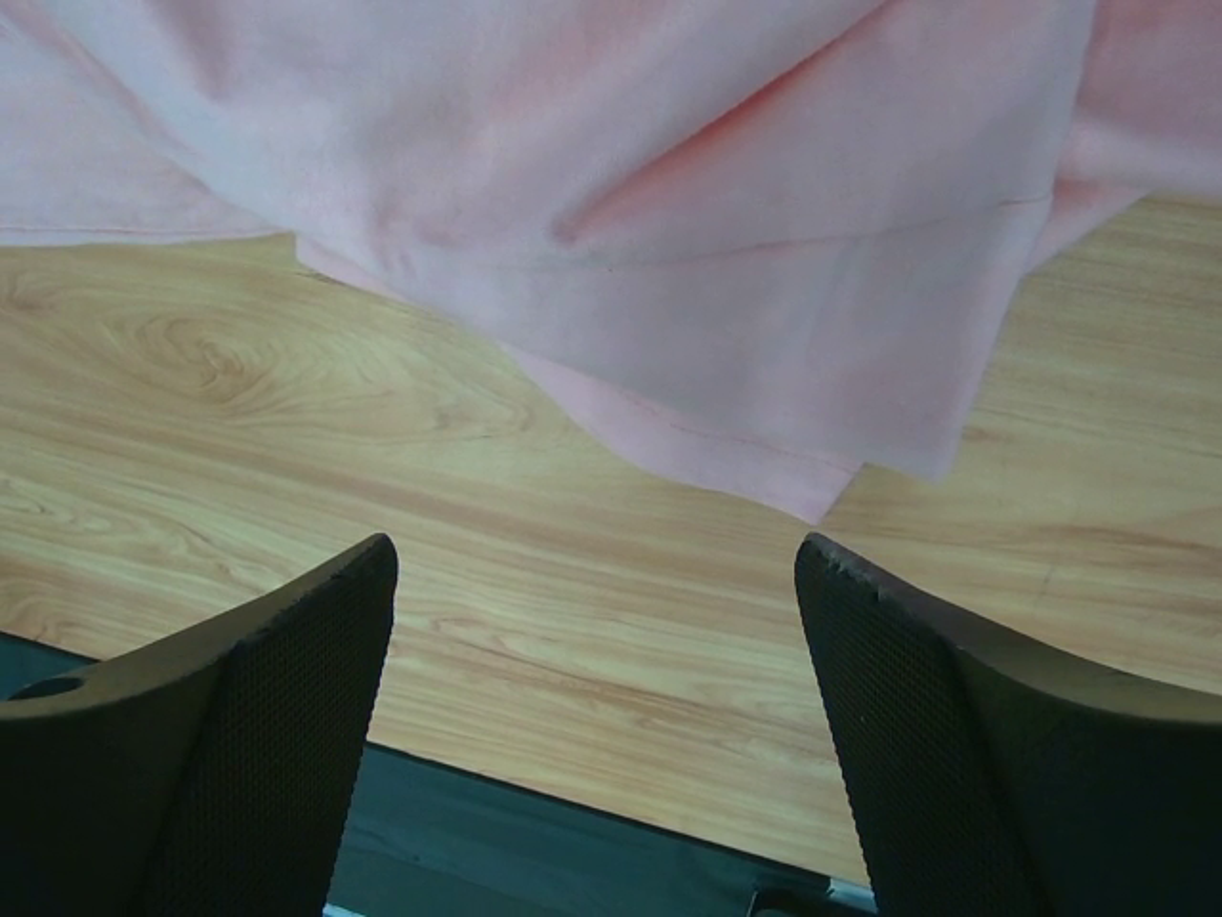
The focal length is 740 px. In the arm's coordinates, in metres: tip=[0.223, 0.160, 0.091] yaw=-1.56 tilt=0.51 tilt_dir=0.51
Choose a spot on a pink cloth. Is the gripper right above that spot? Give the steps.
Pink cloth: pixel (749, 228)
Spot straight below the gripper: (668, 421)
Error right in the image ~ 0.024 m
Error up in the image ~ 0.062 m
Image right, in the arm's axes = (cos(yaw), sin(yaw)) = (cos(-1.56), sin(-1.56)) = (0.011, -1.000)
Image up, in the arm's axes = (-sin(yaw), cos(yaw)) = (1.000, 0.011)
Move = error right * image right + error up * image up = 0.024 * (0.011, -1.000) + 0.062 * (1.000, 0.011) = (0.062, -0.023) m
New position = tip + move = (0.223, 0.160) + (0.062, -0.023) = (0.285, 0.137) m
Length of the move = sqrt(0.062**2 + (-0.023)**2) = 0.066 m
Lined up (within 0.02 m)? 0.066 >= 0.02, so no
